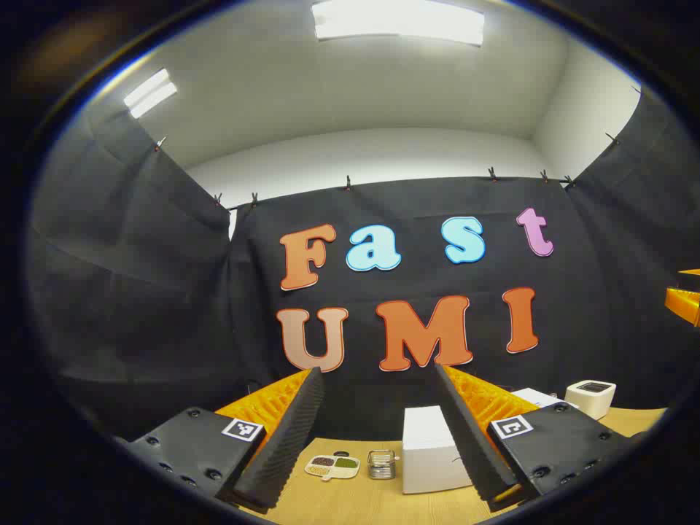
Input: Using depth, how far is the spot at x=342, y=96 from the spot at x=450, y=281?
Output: Estimated: 74.6 inches.
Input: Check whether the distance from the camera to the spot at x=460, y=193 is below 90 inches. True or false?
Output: True
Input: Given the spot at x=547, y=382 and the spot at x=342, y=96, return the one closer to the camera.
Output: The spot at x=547, y=382 is closer.
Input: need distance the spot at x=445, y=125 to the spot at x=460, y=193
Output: Roughly 54.8 inches in a straight line.
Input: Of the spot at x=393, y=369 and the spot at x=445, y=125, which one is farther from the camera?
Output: Probably the spot at x=445, y=125.
